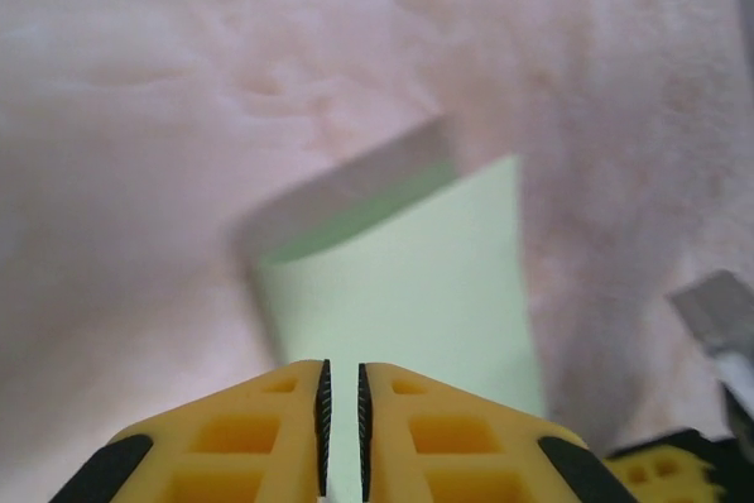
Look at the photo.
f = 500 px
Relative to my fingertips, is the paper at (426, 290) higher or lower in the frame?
higher
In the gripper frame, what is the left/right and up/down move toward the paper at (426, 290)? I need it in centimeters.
2.8 to the right / 3.2 down
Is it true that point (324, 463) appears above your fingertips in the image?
no
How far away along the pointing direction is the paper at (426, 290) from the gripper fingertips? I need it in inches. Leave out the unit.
2.9
